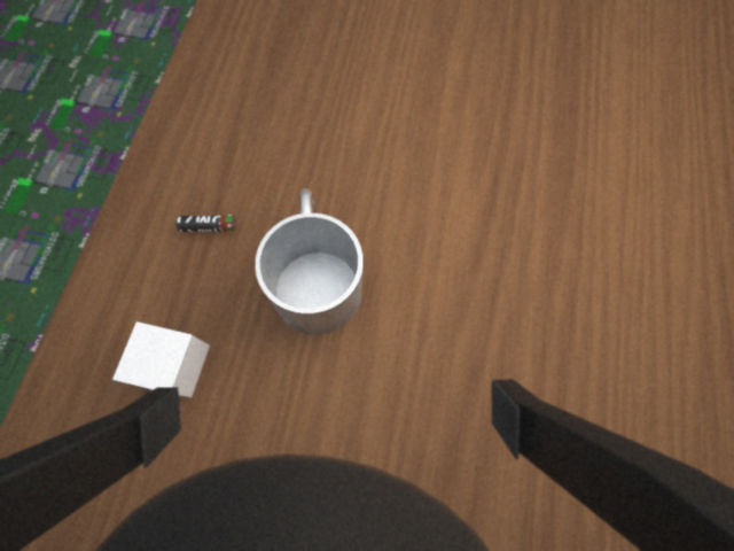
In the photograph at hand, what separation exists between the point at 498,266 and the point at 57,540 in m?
0.409

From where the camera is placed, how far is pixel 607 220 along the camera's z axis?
0.416 meters

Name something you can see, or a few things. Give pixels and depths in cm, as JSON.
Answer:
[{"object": "mug", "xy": [311, 270], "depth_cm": 38.8}, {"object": "battery", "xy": [205, 223], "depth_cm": 39.1}, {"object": "cube", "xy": [162, 359], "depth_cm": 32.1}]

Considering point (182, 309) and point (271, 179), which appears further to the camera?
point (271, 179)

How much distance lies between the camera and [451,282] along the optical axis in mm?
392

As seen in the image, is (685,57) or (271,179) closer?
(271,179)

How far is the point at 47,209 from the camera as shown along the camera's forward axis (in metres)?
1.195

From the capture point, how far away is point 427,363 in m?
0.367

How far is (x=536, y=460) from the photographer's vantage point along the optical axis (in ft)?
0.394

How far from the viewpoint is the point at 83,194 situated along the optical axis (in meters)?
1.213

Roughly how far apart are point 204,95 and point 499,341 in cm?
38.2

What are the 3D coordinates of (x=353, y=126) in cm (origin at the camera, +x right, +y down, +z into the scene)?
(-1.4, -15.2, 44.5)

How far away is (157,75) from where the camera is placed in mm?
1356

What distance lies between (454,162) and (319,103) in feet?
0.504

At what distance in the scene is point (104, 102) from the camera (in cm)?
131.7

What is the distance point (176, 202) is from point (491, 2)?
421mm

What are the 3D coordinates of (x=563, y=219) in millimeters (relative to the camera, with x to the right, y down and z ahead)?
(188, -53, 415)

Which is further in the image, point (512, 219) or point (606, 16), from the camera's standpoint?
point (606, 16)
